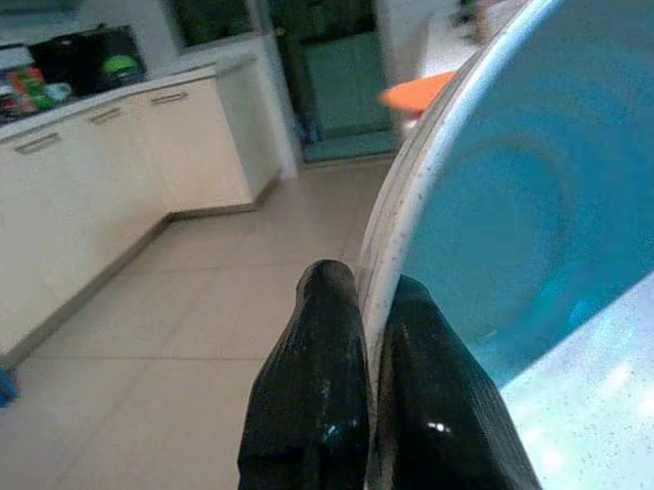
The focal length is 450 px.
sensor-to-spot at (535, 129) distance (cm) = 12.0
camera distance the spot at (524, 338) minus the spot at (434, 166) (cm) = 8.1
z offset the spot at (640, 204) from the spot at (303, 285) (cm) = 5.3
